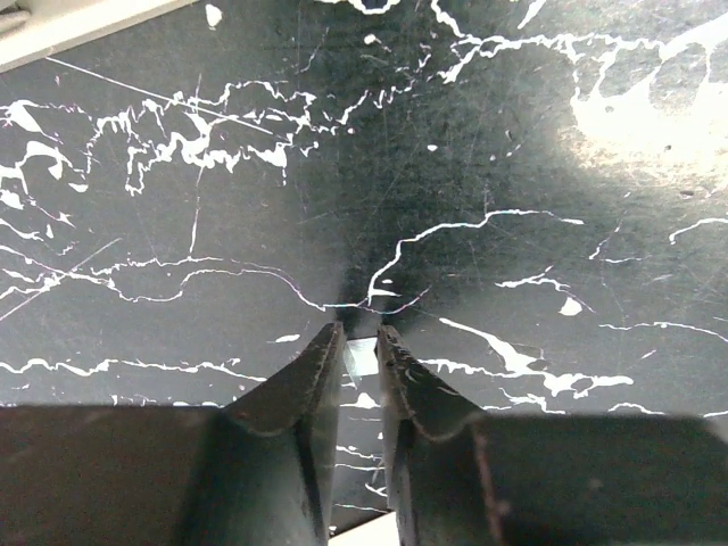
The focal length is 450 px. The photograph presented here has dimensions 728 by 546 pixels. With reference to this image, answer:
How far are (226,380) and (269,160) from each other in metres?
0.10

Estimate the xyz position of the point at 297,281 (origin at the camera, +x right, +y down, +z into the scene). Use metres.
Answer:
(-0.023, 0.001, 0.148)

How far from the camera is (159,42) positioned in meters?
0.12

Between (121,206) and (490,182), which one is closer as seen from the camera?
(490,182)

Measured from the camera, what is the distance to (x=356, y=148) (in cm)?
12.0

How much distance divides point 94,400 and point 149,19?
6.87 inches

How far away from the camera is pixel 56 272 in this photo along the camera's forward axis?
0.552 feet

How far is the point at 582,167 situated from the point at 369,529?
18.6 centimetres

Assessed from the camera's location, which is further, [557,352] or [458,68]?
[557,352]

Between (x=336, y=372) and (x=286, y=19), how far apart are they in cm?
9.6

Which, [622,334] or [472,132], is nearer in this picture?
[472,132]

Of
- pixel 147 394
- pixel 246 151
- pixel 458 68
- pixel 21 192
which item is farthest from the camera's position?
pixel 147 394

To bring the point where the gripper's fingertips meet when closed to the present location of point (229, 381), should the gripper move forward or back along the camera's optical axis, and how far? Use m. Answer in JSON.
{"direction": "forward", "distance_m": 0.033}

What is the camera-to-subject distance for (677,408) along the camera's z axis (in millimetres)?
145

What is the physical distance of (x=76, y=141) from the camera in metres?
0.14

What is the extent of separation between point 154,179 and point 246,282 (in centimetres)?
4.4

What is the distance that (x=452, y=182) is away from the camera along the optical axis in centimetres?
12.0

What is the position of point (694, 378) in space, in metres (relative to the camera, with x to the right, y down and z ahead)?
(0.103, 0.032, 0.137)

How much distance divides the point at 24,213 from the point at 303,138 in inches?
4.34

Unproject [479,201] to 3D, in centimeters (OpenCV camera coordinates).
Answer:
(3.1, -2.1, 12.1)

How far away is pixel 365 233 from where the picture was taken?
13.3cm

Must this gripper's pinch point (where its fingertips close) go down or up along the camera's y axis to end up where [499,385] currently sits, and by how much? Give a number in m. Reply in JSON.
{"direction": "down", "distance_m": 0.018}

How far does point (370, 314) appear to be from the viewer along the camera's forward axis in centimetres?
14.9

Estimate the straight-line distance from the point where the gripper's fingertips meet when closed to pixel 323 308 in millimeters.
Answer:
15

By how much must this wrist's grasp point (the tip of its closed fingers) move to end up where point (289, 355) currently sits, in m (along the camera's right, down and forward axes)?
(-0.027, 0.010, 0.018)

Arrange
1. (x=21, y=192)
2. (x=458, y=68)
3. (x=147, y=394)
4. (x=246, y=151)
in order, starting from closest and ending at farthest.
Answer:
(x=458, y=68), (x=246, y=151), (x=21, y=192), (x=147, y=394)

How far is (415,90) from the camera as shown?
10.9cm
